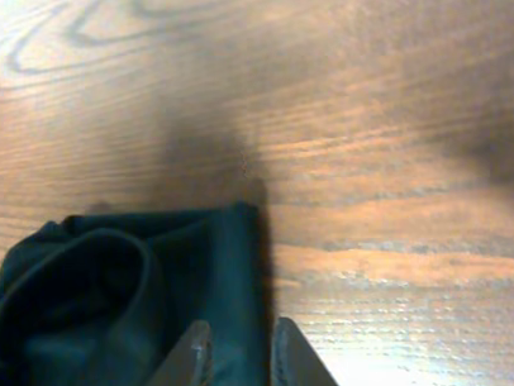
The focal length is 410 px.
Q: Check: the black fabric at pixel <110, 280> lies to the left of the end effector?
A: Yes.
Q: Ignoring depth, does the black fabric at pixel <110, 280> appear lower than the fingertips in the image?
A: No.
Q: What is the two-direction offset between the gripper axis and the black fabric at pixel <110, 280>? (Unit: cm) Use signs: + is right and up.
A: (-9.2, -9.6)
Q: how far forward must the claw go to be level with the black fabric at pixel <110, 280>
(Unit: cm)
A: 16.1
